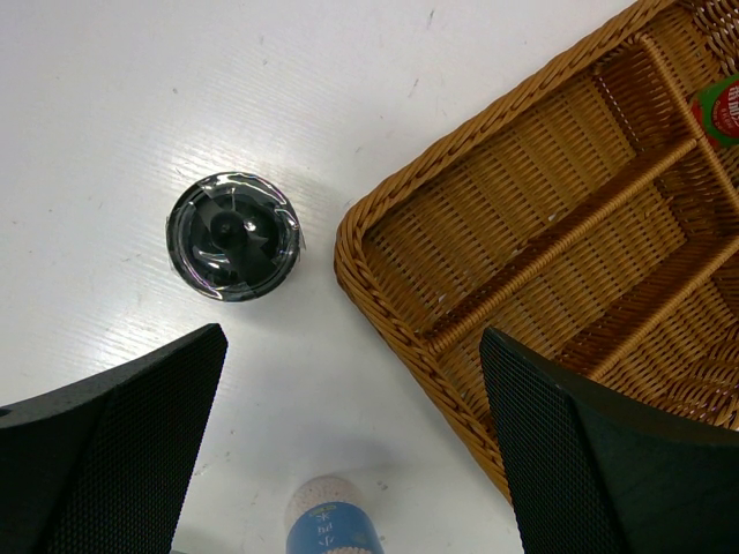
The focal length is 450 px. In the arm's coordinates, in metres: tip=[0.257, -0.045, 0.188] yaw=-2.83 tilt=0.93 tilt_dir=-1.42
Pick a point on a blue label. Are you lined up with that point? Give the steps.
Blue label: pixel (331, 525)
Spot straight below the gripper: (310, 312)
Offset right in the picture: about 0.010 m
Offset up in the picture: about -0.123 m
Picture right, in the arm's axes = (cos(yaw), sin(yaw)) = (cos(-2.83), sin(-2.83)) = (-0.952, -0.307)
Picture up, in the arm's axes = (-sin(yaw), cos(yaw)) = (0.307, -0.952)
Move = offset right * picture right + offset up * picture up = 0.010 * (-0.952, -0.307) + (-0.123) * (0.307, -0.952) = (-0.047, 0.114) m
New position = tip + move = (0.257, -0.045) + (-0.047, 0.114) = (0.210, 0.069) m
Length of the move = sqrt((-0.047)^2 + 0.114^2) = 0.123 m
Lined up (within 0.02 m)? 0.123 >= 0.02, so no
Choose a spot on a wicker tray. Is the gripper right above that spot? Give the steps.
Wicker tray: pixel (568, 224)
Spot straight below the gripper: (310, 312)
Offset right in the picture: about 0.177 m
Offset up in the picture: about 0.065 m
Picture right, in the arm's axes = (cos(yaw), sin(yaw)) = (cos(-2.83), sin(-2.83)) = (-0.952, -0.307)
Picture up, in the arm's axes = (-sin(yaw), cos(yaw)) = (0.307, -0.952)
Move = offset right * picture right + offset up * picture up = 0.177 * (-0.952, -0.307) + 0.065 * (0.307, -0.952) = (-0.149, -0.116) m
New position = tip + move = (0.257, -0.045) + (-0.149, -0.116) = (0.108, -0.161) m
Length of the move = sqrt((-0.149)^2 + (-0.116)^2) = 0.189 m
Lined up (within 0.02 m)? 0.189 >= 0.02, so no
